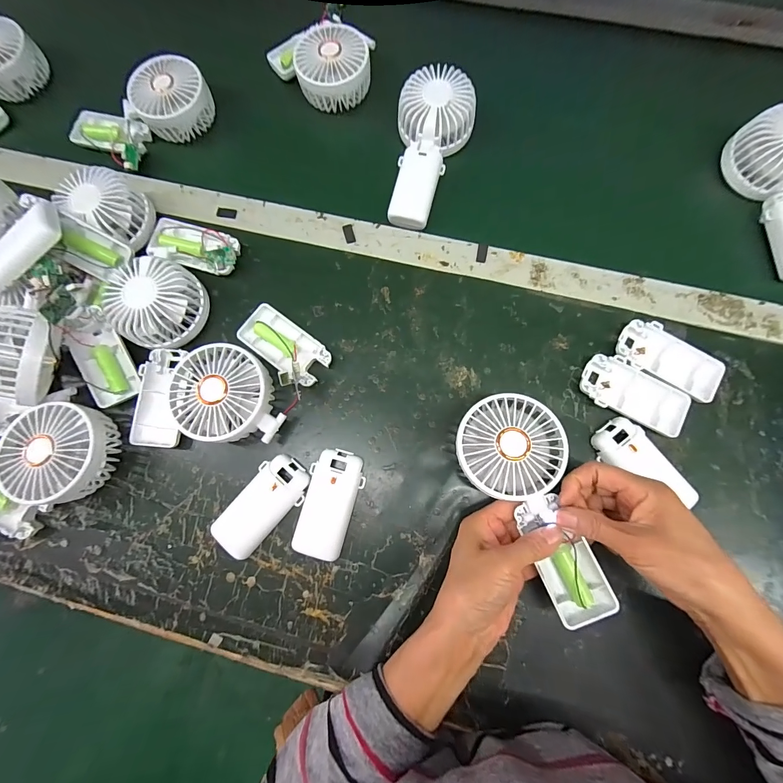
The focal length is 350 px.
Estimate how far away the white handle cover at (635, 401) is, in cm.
32.6
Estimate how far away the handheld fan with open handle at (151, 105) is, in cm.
42.0
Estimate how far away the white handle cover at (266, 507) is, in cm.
31.4
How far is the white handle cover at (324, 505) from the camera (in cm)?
31.2
